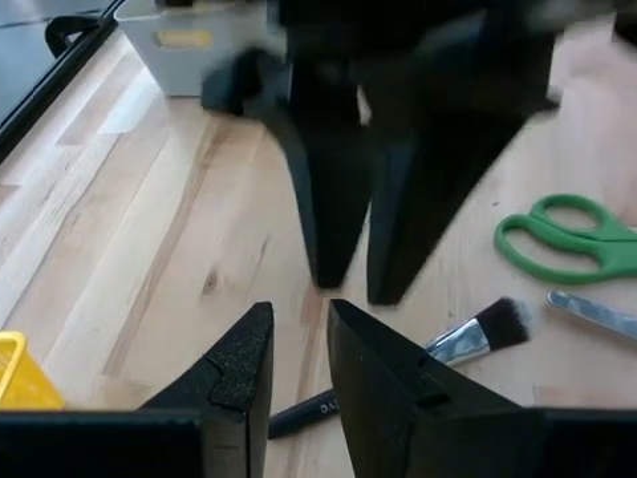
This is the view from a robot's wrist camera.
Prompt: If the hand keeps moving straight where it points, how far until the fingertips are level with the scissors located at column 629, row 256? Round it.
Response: 0.09 metres

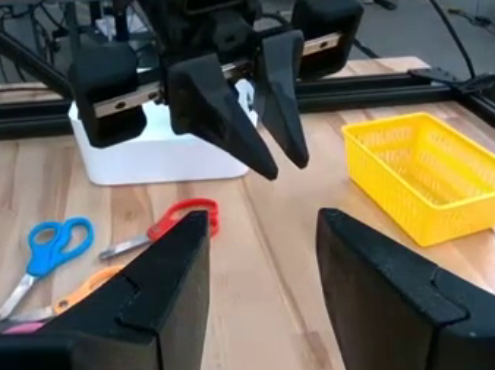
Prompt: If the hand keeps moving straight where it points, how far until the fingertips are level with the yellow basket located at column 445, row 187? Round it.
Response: 0.36 metres

